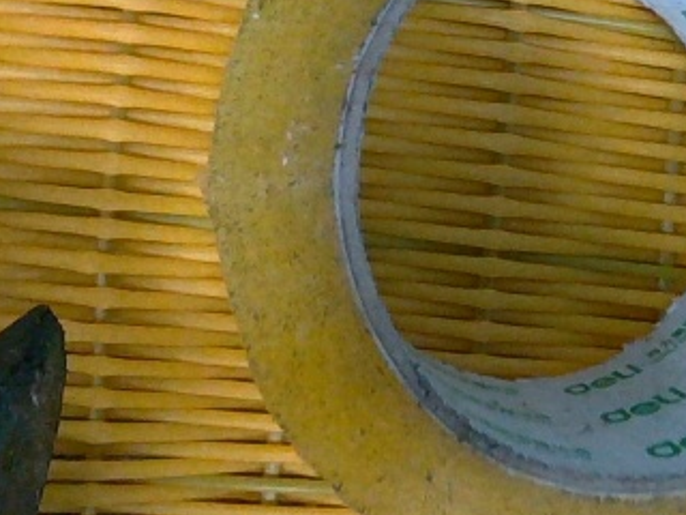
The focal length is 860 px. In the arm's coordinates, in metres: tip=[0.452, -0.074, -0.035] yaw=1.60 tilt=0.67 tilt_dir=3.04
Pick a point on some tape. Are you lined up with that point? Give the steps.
Tape: at (286, 202)
Spot straight below the gripper: (414, 335)
Offset right in the image ≈ -0.016 m
Offset up in the image ≈ 0.015 m
Image right, in the arm's axes = (cos(yaw), sin(yaw)) = (cos(1.60), sin(1.60)) = (-0.029, 1.000)
Image up, in the arm's axes = (-sin(yaw), cos(yaw)) = (-1.000, -0.029)
Move = offset right · image right + offset up · image up = -0.016 · (-0.029, 1.000) + 0.015 · (-1.000, -0.029) = (-0.015, -0.016) m
New position = tip + move = (0.452, -0.074) + (-0.015, -0.016) = (0.437, -0.090) m
Distance to move = √((-0.015)² + (-0.016)²) = 0.022 m
Lined up (within 0.02 m)? 0.022 ≥ 0.02, so no
